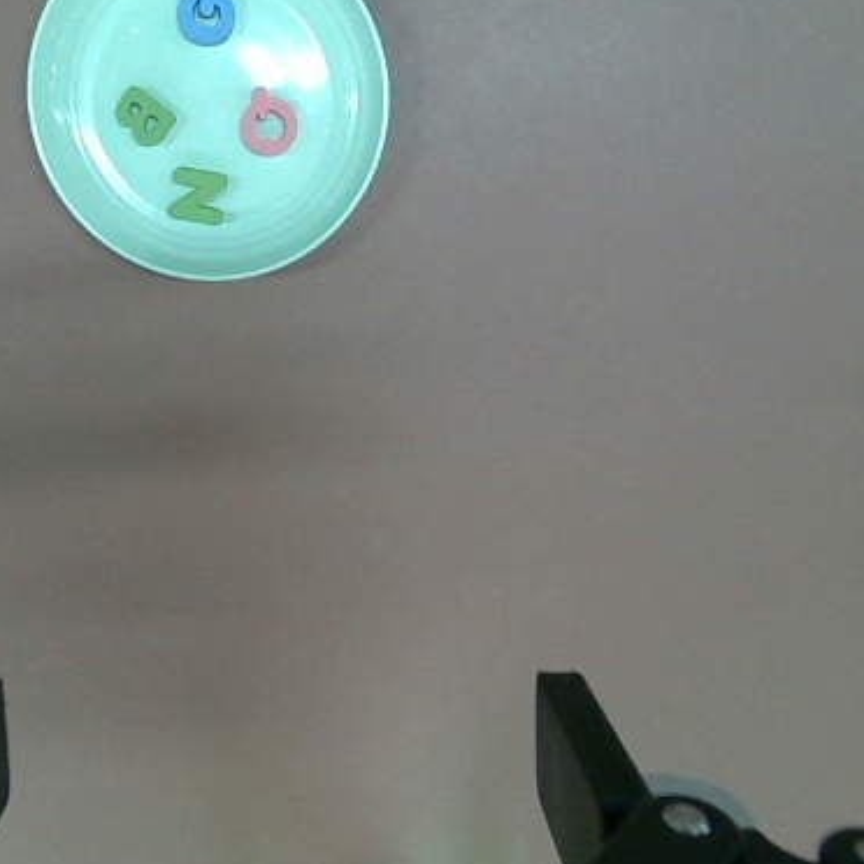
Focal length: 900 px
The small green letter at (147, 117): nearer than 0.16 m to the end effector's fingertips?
No
